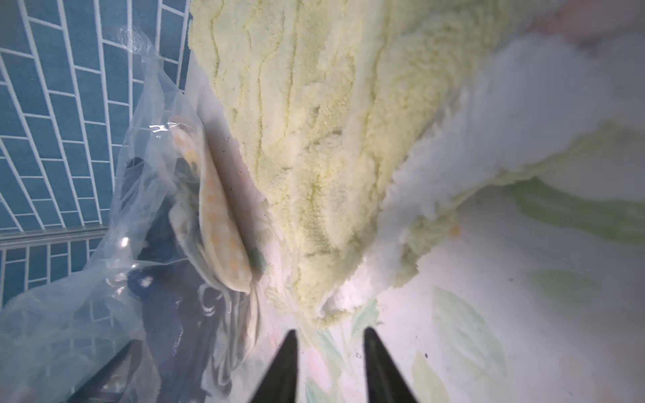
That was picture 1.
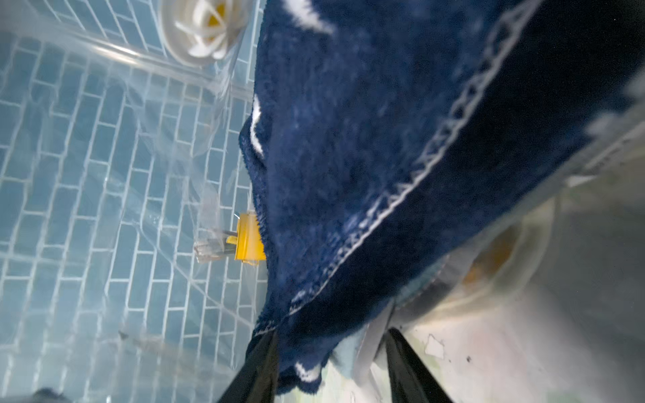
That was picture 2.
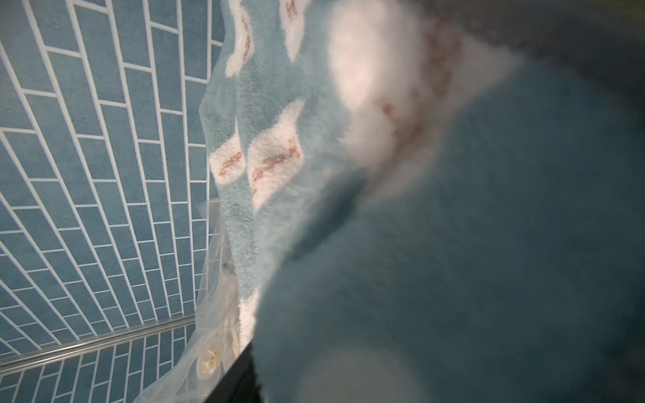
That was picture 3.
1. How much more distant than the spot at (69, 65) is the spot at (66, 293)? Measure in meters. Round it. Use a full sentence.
The distance from the camera to the spot at (66, 293) exceeds that to the spot at (69, 65) by 0.26 m.
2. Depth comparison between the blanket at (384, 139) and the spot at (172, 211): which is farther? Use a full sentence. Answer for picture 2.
As for the blanket at (384, 139) and the spot at (172, 211), the farther away is the spot at (172, 211).
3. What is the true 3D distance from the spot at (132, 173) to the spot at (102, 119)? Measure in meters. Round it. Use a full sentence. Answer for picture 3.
The estimated distance from the spot at (102, 119) to the spot at (132, 173) is 0.11 m.
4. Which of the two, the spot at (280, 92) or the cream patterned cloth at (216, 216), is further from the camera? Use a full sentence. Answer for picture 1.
Comparing the cream patterned cloth at (216, 216) and the spot at (280, 92), the more distant object is the cream patterned cloth at (216, 216).
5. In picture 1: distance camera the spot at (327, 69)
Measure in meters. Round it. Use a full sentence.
The spot at (327, 69) is at a depth of 0.14 m.
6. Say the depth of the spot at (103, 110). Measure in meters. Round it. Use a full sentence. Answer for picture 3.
The photo places the spot at (103, 110) at a depth of 0.38 m.
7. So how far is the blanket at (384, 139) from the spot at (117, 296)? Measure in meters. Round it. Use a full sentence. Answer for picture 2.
The distance of the blanket at (384, 139) from the spot at (117, 296) is about 0.70 m.
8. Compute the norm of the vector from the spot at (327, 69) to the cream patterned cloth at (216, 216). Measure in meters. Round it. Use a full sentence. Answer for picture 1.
distance from the spot at (327, 69) to the cream patterned cloth at (216, 216) is roughly 0.21 m
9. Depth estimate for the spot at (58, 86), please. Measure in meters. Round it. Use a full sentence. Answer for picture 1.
Along the camera's viewing axis, the spot at (58, 86) is 0.43 m out.
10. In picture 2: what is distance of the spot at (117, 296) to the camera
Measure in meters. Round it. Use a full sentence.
The spot at (117, 296) is at a depth of 0.52 m.
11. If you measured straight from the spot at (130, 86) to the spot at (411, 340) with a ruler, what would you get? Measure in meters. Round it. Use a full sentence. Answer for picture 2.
From the spot at (130, 86) to the spot at (411, 340) it is 0.79 m.
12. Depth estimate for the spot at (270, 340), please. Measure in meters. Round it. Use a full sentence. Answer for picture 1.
As far as I can tell, the spot at (270, 340) is 0.29 m from the camera.
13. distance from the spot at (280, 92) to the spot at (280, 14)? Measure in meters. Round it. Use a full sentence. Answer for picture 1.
From the spot at (280, 92) to the spot at (280, 14) it is 0.05 m.
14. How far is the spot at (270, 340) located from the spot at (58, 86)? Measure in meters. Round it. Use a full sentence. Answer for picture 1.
The estimated distance from the spot at (58, 86) to the spot at (270, 340) is 0.59 m.
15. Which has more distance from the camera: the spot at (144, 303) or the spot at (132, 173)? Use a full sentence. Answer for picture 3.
As for the spot at (132, 173) and the spot at (144, 303), the farther away is the spot at (144, 303).
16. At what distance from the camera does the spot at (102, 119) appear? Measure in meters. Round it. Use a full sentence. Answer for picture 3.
The camera sees the spot at (102, 119) at a depth of 0.39 m.
